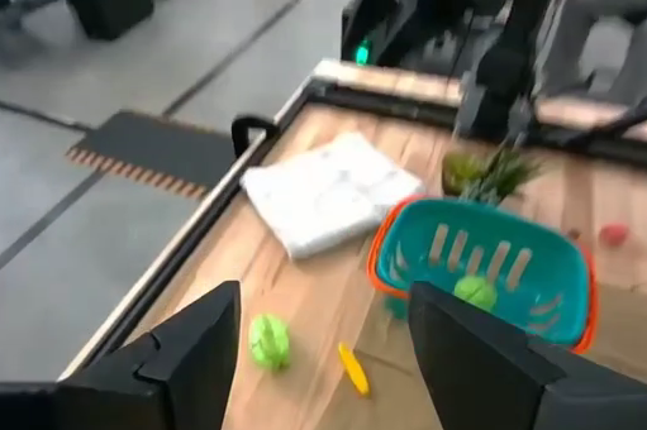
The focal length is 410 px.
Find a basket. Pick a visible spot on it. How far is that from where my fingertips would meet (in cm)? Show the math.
Where the fingertips would meet: pixel (333, 303), depth ≈ 11.0 cm
Basket: pixel (446, 239), depth ≈ 56.0 cm
Forward = object depth - fingertip depth = 56.0 - 11.0 = 45.0 cm
Right of the fingertips ≈ 19.7 cm
Down from the fingertips ≈ -0.8 cm
Total distance = √(forward² + right² + down²) = √(45.0² + 19.7² + (-0.8)²) = 49.1 cm
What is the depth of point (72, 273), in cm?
177.0
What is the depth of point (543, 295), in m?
0.513
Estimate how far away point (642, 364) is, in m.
0.467
